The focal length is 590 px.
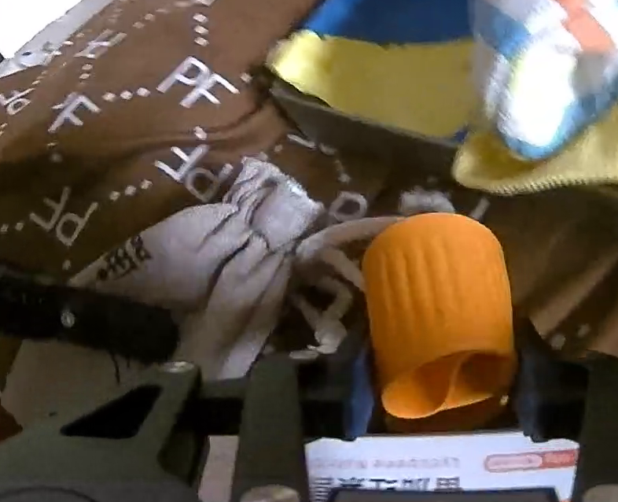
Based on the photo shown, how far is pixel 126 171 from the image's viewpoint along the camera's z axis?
280 mm

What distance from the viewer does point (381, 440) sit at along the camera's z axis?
14.3 centimetres

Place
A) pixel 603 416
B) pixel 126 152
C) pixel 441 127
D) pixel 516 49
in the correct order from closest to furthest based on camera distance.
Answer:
pixel 603 416 < pixel 516 49 < pixel 441 127 < pixel 126 152

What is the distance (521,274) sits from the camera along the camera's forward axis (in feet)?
0.628

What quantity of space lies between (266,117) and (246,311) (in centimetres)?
13.6

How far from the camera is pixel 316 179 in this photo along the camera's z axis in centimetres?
27.0

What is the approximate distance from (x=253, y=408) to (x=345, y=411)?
18 millimetres

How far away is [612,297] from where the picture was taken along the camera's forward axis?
6.61 inches

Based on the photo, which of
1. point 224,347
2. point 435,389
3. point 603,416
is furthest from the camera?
point 224,347

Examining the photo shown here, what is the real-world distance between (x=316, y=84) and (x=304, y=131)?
0.028 meters

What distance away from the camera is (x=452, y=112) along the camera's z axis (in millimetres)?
253

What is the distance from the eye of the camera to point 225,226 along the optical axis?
19.7 centimetres

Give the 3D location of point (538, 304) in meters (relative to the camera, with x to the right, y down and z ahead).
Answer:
(0.075, 0.019, 0.181)

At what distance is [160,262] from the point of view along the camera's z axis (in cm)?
19.2

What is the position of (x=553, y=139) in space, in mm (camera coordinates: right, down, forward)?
(68, -31, 152)

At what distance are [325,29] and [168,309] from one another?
16.6 centimetres

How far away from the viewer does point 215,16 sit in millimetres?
310

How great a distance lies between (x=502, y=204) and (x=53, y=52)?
36.4 cm

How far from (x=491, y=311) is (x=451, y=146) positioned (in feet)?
0.314

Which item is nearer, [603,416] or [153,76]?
[603,416]

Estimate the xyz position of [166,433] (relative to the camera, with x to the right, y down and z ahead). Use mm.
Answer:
(-20, 24, 75)

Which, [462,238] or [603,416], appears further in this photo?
[462,238]
